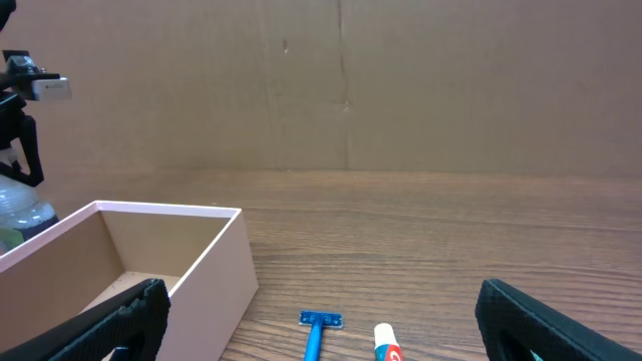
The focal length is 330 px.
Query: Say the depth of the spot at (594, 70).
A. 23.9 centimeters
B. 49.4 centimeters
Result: B. 49.4 centimeters
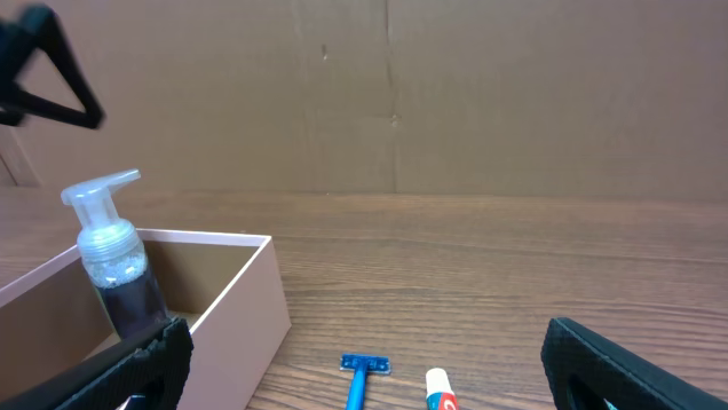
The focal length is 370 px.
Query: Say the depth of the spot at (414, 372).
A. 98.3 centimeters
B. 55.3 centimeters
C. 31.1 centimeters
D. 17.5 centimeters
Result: C. 31.1 centimeters
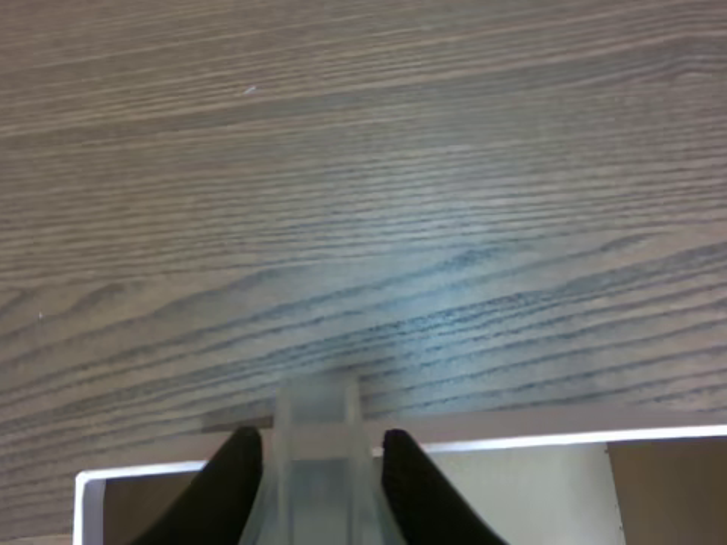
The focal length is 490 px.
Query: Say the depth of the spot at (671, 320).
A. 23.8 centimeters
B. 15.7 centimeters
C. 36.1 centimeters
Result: A. 23.8 centimeters
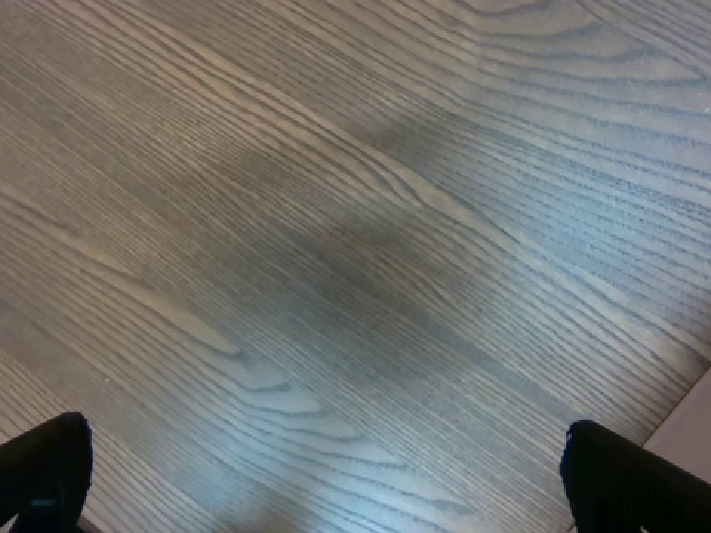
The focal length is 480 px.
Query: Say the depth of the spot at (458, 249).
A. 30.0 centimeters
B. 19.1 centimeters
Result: A. 30.0 centimeters
